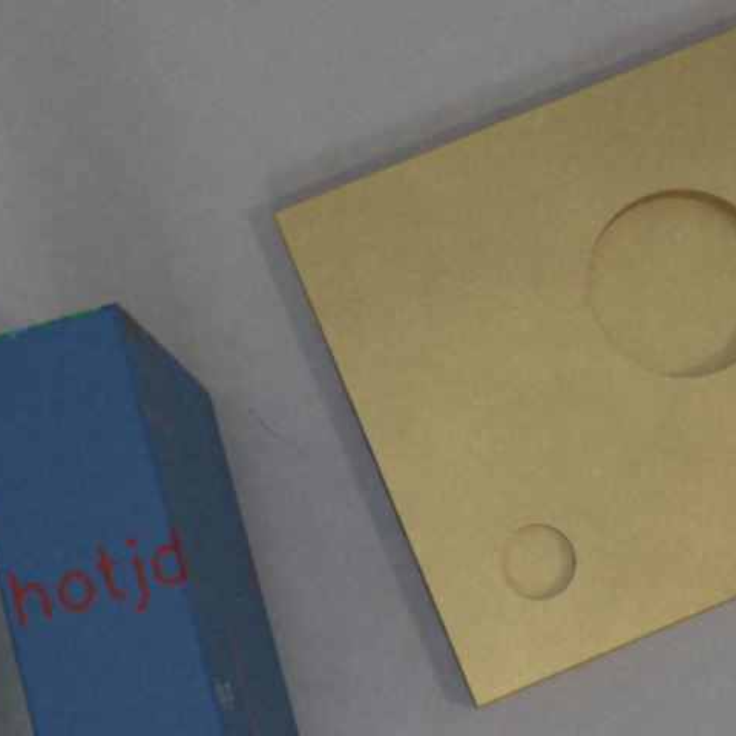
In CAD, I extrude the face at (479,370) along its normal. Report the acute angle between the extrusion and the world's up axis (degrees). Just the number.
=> 0
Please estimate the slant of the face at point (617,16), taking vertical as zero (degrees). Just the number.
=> 90
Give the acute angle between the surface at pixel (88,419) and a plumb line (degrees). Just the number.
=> 90
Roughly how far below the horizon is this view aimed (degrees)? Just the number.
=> 81
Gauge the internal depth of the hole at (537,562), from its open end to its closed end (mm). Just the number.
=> 4
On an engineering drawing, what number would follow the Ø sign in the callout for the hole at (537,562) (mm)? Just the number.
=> 13
